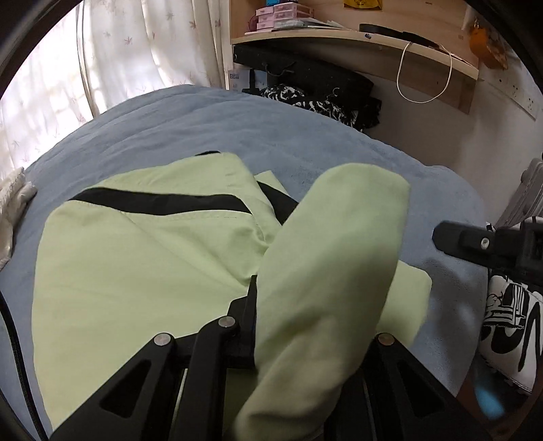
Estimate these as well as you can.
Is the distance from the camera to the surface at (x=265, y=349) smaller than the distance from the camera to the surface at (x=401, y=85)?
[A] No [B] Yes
[B] Yes
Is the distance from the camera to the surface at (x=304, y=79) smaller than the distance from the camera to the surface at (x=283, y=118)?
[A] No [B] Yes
[A] No
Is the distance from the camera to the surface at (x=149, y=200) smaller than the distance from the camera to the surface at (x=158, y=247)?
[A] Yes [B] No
[B] No
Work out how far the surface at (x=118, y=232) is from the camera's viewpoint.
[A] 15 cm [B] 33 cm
[A] 15 cm
